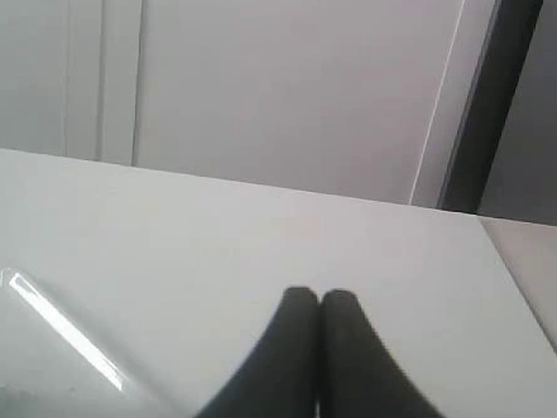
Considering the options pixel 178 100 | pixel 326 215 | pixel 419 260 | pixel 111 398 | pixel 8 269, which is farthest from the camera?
pixel 178 100

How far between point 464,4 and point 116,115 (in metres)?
0.661

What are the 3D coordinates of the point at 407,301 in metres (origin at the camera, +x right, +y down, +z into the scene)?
(0.118, 0.085, 0.572)

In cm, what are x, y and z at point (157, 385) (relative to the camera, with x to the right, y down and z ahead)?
(-8.2, 12.0, 44.2)

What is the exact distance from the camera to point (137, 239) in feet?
1.991

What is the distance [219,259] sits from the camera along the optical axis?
1.942 feet

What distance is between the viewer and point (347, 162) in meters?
1.194

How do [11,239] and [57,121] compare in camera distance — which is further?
[57,121]

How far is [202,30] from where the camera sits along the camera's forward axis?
3.597ft

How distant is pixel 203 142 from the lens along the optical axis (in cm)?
119.1

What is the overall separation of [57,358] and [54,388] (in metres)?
0.029

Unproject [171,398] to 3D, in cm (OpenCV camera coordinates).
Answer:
(-7.1, 12.6, 43.3)

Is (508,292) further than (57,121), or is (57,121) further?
(57,121)

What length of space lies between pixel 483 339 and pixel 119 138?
2.786 feet

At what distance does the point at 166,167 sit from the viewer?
3.995 feet

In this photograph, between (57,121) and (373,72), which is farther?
(57,121)

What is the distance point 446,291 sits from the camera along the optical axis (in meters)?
0.596

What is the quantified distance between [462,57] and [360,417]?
1111mm

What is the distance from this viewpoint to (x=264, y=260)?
60.0cm

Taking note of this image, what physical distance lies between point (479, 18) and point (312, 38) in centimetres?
29.7

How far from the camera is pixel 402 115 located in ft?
3.761

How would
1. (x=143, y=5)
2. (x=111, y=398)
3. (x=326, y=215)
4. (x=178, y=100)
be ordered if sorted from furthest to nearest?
1. (x=178, y=100)
2. (x=143, y=5)
3. (x=326, y=215)
4. (x=111, y=398)

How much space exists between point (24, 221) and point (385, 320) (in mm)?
347
